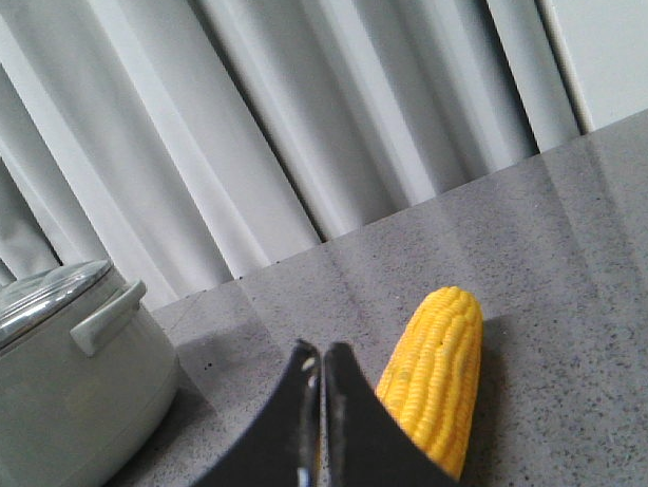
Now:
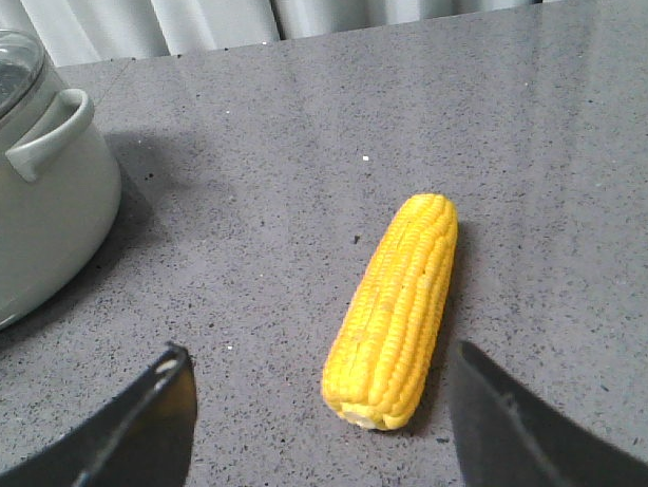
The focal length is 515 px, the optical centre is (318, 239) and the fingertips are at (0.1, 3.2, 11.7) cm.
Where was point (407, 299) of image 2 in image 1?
[425, 366]
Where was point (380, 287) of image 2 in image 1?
[397, 363]
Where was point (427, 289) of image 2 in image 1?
[448, 357]
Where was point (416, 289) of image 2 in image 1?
[435, 358]
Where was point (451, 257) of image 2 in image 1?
[475, 334]
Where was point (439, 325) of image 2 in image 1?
[472, 394]
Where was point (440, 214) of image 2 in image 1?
[455, 299]
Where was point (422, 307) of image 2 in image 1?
[443, 372]
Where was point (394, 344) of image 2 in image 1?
[414, 406]
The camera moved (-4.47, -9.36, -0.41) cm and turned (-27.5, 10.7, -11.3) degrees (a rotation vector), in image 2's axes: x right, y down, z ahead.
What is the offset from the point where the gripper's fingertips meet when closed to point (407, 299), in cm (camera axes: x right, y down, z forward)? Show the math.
Same point in image 1: (425, 366)
Lens distortion: small
Corrected for the turn = (425, 366) rotated by (27.5, -10.7, 11.3) degrees = (324, 124)
Disparity in y = 124 - 299 = -175 px
Pixels from centre = 124 - 239 = -115 px
Depth = (focal length · move down - pixels from centre · move ahead) / disparity = (515 · (-9.36) - (-115) · (-0.41)) / (-175) = (-4820.4 - 47.15) / (-175) = -4867.55 / (-175) = 27.8 cm
Right of the camera = (x - centre x) · depth / focal length = (407 - 318) · 27.8 / 515 = 4.8 cm
Down from the camera = (y - centre y) · depth / focal length = (299 - 239) · 27.8 / 515 = 3.2 cm
Offset = (right, down, depth) - fingertips = (4.8, 3.2, 27.8) - (0.1, 3.2, 11.7) = (4.7, 0.0, 16.1) cm
If I closed now, would that point be between the fingertips? no
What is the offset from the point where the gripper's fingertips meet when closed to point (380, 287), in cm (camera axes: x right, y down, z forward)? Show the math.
Same point in image 1: (397, 363)
Lens distortion: small
Corrected for the turn = (397, 363) rotated by (27.5, -10.7, 11.3) degrees = (298, 115)
Disparity in y = 115 - 287 = -172 px
Pixels from centre = 115 - 239 = -124 px
Depth = (focal length · move down - pixels from centre · move ahead) / disparity = (515 · (-9.36) - (-124) · (-0.41)) / (-172) = (-4820.4 - 50.84) / (-172) = -4871.24 / (-172) = 28.3 cm
Right of the camera = (x - centre x) · depth / focal length = (380 - 318) · 28.3 / 515 = 3.4 cm
Down from the camera = (y - centre y) · depth / focal length = (287 - 239) · 28.3 / 515 = 2.6 cm
Offset = (right, down, depth) - fingertips = (3.4, 2.6, 28.3) - (0.1, 3.2, 11.7) = (3.3, -0.6, 16.6) cm
If I closed now, would that point be between the fingertips? no
